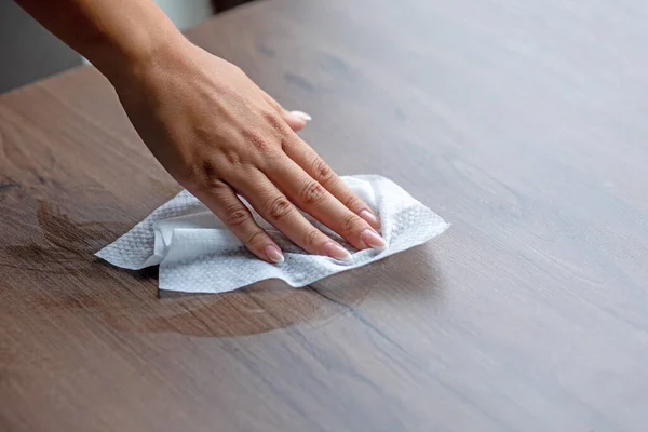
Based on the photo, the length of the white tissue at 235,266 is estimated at 22 centimetres.
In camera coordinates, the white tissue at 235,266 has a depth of 86 centimetres.
